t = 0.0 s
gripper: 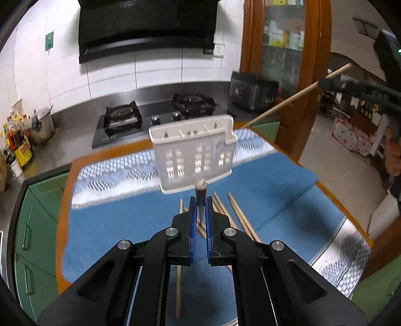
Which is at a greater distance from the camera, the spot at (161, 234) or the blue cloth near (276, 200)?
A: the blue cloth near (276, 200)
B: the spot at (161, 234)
A
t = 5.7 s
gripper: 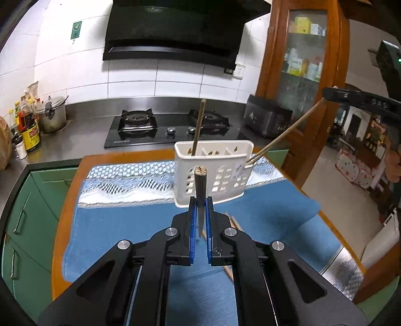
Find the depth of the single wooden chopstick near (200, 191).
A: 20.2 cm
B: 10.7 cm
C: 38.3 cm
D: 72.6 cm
B
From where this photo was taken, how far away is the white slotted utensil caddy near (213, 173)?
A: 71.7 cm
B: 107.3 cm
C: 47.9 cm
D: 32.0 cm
D
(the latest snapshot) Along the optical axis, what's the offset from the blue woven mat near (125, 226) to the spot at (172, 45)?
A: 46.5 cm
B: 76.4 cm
A
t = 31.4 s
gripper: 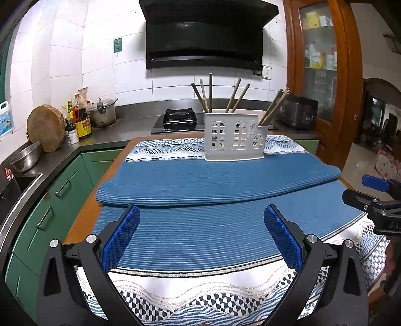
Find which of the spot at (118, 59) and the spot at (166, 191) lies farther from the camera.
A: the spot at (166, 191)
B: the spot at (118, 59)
B
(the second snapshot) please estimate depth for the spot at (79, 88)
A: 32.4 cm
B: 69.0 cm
B
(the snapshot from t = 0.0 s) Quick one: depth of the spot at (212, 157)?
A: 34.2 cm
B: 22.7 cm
A
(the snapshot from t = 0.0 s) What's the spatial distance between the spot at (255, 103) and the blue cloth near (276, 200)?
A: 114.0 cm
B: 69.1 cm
B
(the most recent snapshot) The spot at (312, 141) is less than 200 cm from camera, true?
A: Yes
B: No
A
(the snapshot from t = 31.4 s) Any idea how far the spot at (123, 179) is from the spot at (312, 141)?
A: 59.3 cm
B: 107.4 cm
B
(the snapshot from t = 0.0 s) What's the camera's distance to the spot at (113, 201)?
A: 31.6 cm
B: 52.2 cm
A
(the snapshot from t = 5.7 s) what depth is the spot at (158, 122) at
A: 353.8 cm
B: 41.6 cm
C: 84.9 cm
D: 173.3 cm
C
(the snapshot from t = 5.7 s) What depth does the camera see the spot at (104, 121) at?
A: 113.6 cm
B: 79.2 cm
B
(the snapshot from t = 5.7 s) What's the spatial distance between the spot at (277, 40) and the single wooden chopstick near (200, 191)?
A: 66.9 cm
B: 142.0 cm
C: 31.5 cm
B
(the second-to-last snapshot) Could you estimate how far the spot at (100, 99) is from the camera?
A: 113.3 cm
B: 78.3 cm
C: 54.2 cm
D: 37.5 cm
B
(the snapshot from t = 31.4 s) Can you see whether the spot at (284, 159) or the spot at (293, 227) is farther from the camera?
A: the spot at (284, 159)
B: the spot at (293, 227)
A
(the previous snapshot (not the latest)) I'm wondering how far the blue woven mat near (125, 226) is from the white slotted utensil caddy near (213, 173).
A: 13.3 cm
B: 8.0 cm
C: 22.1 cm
C
